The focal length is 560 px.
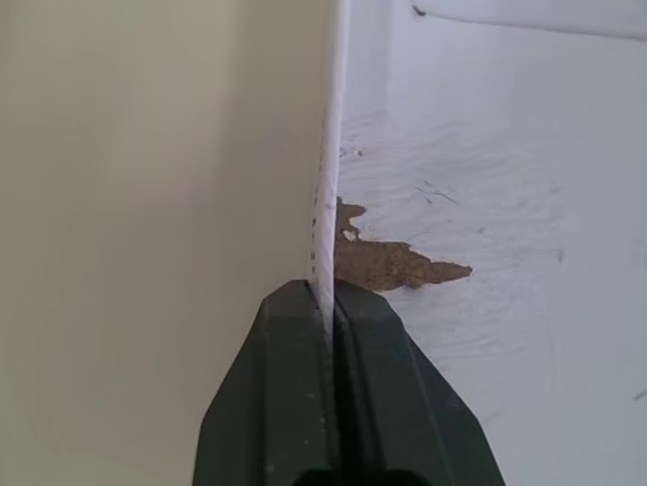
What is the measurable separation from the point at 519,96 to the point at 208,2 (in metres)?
0.068

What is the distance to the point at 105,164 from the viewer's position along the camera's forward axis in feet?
0.361

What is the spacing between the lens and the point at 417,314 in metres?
0.111

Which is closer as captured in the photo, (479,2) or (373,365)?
(373,365)

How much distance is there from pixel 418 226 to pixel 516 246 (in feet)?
0.068

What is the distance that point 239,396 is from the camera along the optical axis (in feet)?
0.219

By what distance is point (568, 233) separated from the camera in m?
0.119

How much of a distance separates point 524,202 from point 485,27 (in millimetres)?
37

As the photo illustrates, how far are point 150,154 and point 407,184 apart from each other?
0.052m

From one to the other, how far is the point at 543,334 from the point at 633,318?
0.020 m

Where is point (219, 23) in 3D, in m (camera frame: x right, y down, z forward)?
(-0.022, -0.046, 0.116)

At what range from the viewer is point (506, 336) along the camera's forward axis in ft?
0.378

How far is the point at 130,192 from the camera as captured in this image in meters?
0.110

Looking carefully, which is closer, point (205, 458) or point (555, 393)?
point (205, 458)

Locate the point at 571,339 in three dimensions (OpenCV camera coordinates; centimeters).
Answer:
(5.0, 2.0, 11.7)

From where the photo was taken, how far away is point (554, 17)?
0.124 meters

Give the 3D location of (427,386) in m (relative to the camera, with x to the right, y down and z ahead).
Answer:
(0.013, 0.018, 0.070)

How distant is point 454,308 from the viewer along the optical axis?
11.4cm

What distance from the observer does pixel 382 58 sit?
0.114 meters

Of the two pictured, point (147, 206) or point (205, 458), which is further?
point (147, 206)

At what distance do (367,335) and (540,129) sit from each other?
0.071 m
